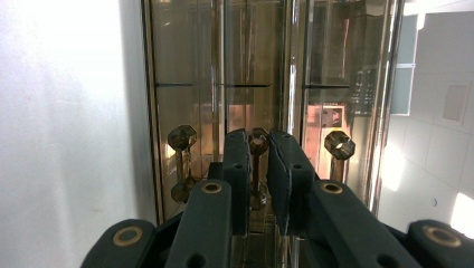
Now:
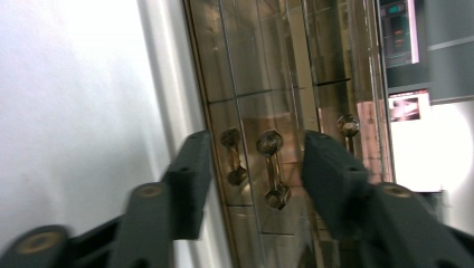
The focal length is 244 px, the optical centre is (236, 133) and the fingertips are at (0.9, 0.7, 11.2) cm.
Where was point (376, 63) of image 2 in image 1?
[382, 70]
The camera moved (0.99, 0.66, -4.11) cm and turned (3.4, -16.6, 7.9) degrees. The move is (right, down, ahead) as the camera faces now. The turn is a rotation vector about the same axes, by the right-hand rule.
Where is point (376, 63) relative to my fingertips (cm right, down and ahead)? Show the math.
In image 1: (382, 70)
Lens distortion: small
Corrected for the turn = (382, 70) rotated by (-3.4, 16.6, -7.9) degrees = (484, 42)
Disparity in x = 484 - 376 = 108 px
Pixels from centre = 484 - 236 = 248 px
Depth = (focal length * move right - pixels from centre * move ahead) / disparity = (244 * 0.99 - 248 * (-4.11)) / 108 = (241.56 - (-1019.28)) / 108 = 1260.84 / 108 = 11.7 cm
Right of the camera = (x - centre x) * depth / focal length = (376 - 236) * 11.7 / 244 = 6.7 cm
Down from the camera = (y - centre y) * depth / focal length = (63 - 133) * 11.7 / 244 = -3.4 cm
From the fingertips = (right, down, depth) - fingertips = (6.7, -3.4, 11.7) - (0.9, 0.7, 11.2) = (5.8, -4.1, 0.5) cm
Between the fingers? no
